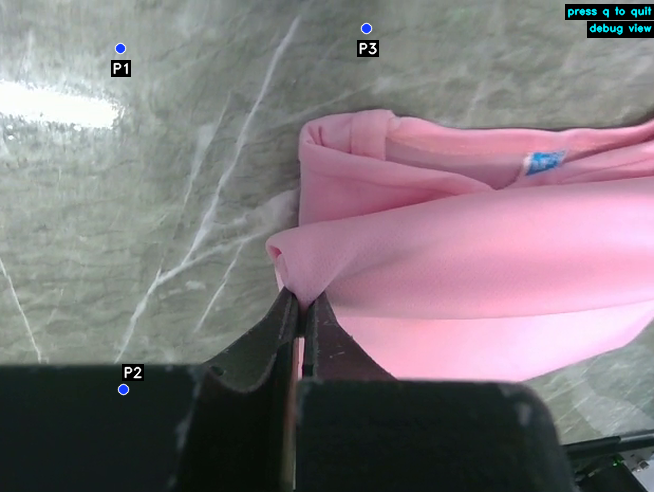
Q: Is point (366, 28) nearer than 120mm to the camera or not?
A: No.
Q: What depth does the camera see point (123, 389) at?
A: 33mm.
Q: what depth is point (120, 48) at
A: 134mm.
